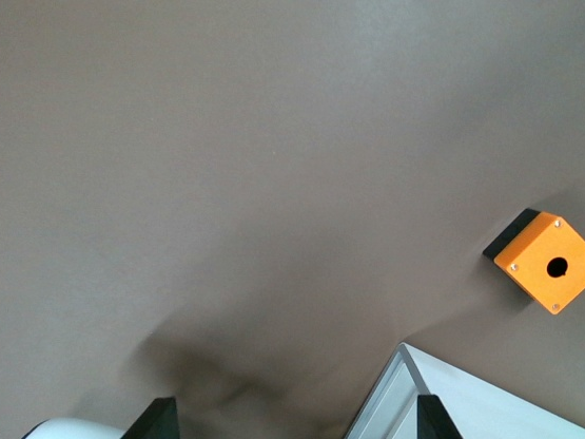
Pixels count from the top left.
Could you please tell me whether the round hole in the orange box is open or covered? It is open.
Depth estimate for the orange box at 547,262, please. Roughly 0.401 metres from the viewpoint.
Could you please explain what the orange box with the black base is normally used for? It looks like an enclosure normally used to house a push button or switch.
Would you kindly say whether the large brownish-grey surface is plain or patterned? Plain, with no pattern.
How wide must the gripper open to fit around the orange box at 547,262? Something like 0.099 metres.
